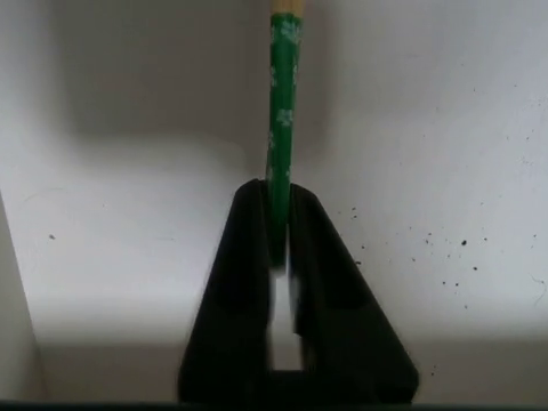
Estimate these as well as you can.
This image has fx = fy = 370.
Query: Which one is farther, camera-wise: point (544, 63) or point (16, 54)?
Result: point (544, 63)
Query: Between point (368, 38) and point (177, 319), what's closest to the camera?
Result: point (368, 38)
Query: What's the camera's distance to point (77, 186)?
Result: 5.4 in
Query: Tell me the distance from the viewpoint to point (484, 63).
Result: 5.3 in
Query: Tell me the distance from the camera to point (232, 174).
Result: 5.7 in
Query: Report the point-to-point distance between point (232, 174) and point (484, 63).
Result: 3.9 in
Query: Please estimate how far point (177, 319) lies from point (544, 63).
Result: 7.0 in
